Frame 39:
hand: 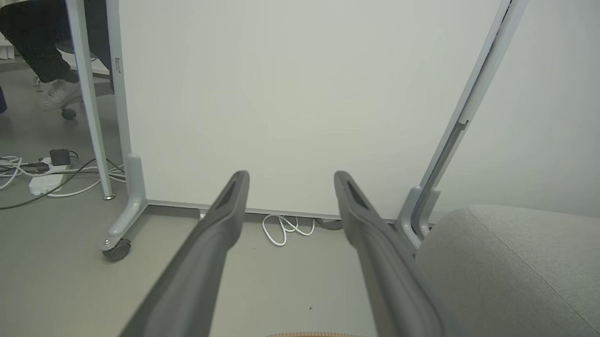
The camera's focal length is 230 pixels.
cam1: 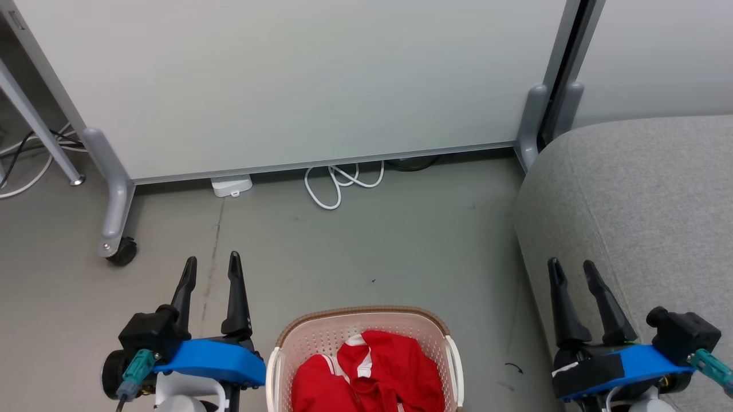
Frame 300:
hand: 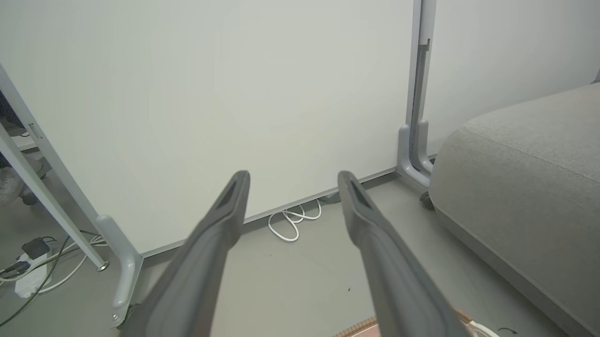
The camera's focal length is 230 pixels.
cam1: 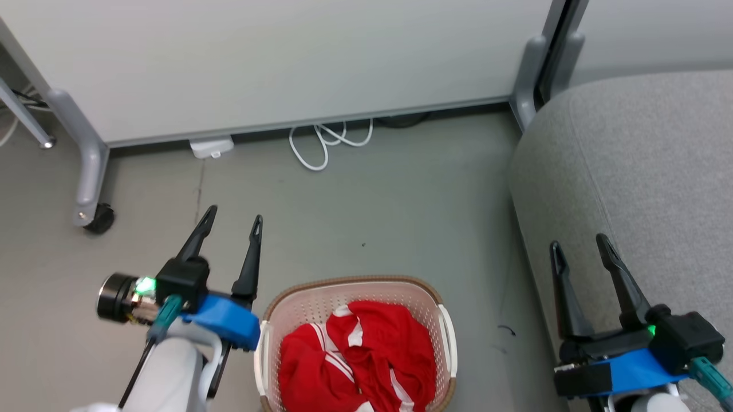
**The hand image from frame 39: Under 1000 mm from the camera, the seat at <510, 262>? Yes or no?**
yes

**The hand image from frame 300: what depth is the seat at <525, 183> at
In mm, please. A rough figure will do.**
384 mm from the camera.

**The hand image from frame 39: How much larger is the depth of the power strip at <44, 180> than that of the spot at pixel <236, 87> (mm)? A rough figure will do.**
Roughly 192 mm farther from the camera.

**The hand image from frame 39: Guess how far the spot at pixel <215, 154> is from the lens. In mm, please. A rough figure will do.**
It's 701 mm away.

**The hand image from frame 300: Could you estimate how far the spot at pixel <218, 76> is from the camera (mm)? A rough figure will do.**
Maybe 538 mm.

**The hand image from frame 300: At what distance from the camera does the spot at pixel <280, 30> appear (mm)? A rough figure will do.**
537 mm from the camera.

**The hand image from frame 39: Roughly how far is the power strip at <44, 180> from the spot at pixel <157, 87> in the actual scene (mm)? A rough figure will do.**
~676 mm

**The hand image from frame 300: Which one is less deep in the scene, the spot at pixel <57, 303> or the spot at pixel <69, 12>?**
The spot at pixel <69, 12> sits closer.

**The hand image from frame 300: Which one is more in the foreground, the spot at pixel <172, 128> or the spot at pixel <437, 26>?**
The spot at pixel <172, 128> is nearer.

